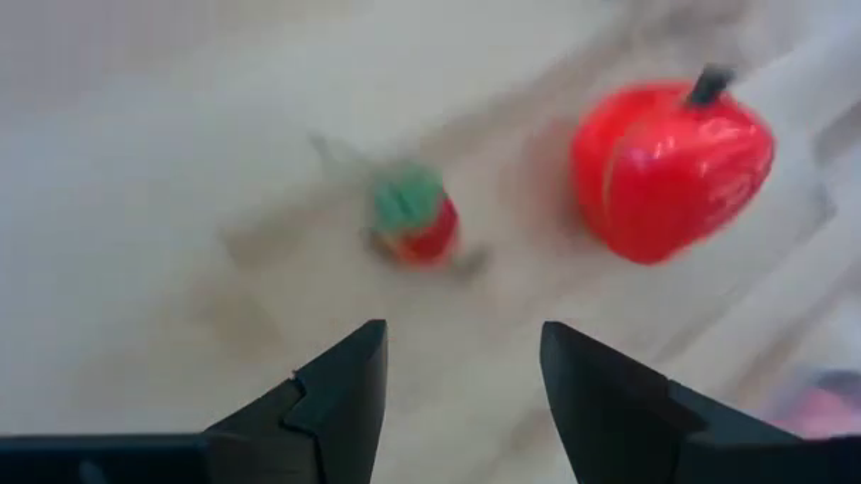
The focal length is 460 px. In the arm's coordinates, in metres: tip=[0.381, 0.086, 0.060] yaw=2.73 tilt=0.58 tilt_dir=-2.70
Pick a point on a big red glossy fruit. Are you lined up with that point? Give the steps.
Big red glossy fruit: at (673, 148)
Going straight down, the gripper lands at: (394, 326)
Gap right in the picture: about 0.068 m
Gap up in the picture: about 0.054 m
Picture right, in the arm's axes = (cos(yaw), sin(yaw)) = (cos(2.73), sin(2.73)) = (-0.916, 0.400)
Picture up, in the arm's axes = (-sin(yaw), cos(yaw)) = (-0.400, -0.916)
Move = gap right * picture right + gap up * picture up = 0.068 * (-0.916, 0.400) + 0.054 * (-0.400, -0.916) = (-0.084, -0.022) m
Goal = tip + move = (0.381, 0.086) + (-0.084, -0.022) = (0.297, 0.064) m
Length of the move = sqrt((-0.084)^2 + (-0.022)^2) = 0.087 m
Lined up (within 0.02 m)? 0.087 >= 0.02, so no
